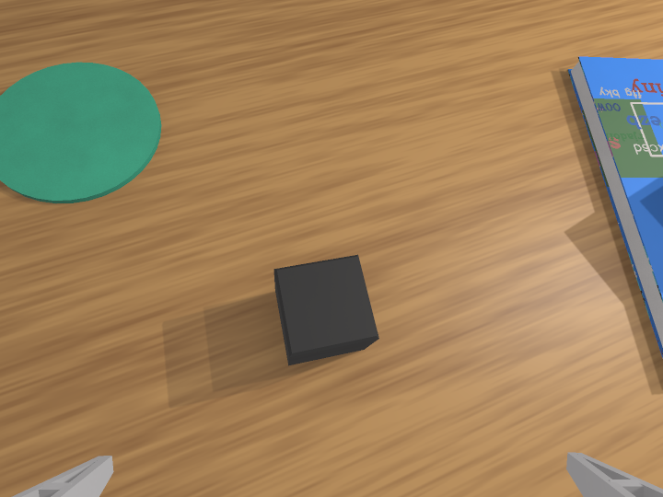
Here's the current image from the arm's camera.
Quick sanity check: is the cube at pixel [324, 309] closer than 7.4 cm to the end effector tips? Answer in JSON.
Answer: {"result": false}
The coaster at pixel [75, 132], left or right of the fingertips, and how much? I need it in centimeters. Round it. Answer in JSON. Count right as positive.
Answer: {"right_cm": -16}
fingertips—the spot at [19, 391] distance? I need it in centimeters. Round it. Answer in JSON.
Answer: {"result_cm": 20}
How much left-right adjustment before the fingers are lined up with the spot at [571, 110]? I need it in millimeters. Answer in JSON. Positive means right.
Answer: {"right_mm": 178}
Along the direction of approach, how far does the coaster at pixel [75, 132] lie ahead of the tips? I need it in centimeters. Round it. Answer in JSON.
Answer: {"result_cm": 18}
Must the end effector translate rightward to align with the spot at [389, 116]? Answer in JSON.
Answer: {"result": true}
